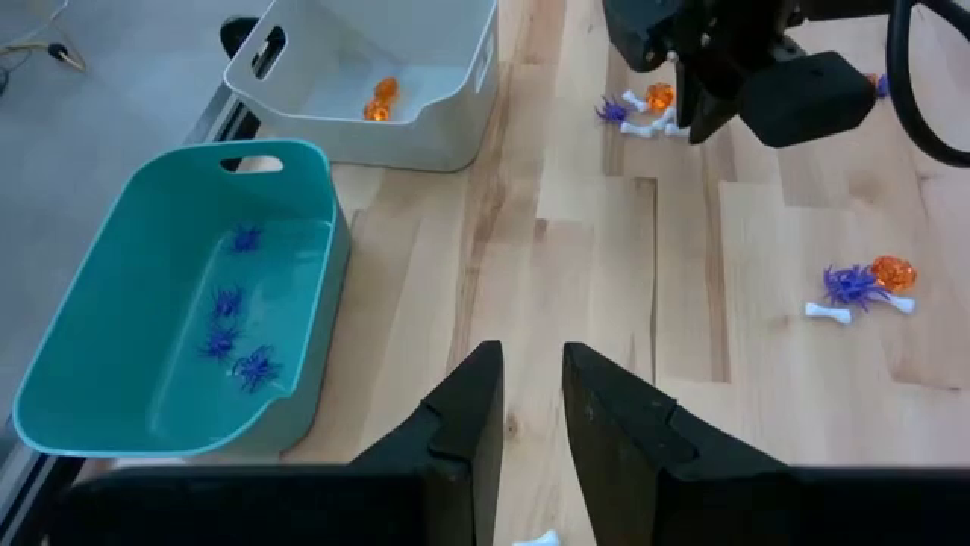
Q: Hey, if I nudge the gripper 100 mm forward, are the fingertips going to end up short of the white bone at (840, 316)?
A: yes
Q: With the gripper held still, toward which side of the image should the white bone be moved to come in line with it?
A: left
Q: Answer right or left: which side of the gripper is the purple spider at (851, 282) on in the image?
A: right
